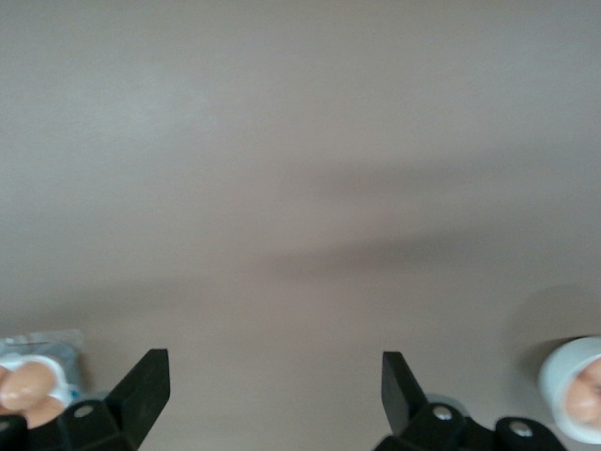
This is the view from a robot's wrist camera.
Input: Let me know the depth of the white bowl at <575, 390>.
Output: 38.9 centimetres
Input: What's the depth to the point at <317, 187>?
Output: 37.0 centimetres
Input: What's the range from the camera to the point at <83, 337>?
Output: 41.0 centimetres
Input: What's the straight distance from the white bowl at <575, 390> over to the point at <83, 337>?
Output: 54.7 centimetres
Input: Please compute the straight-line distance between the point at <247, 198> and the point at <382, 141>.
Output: 14.7 centimetres
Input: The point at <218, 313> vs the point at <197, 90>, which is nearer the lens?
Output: the point at <197, 90>
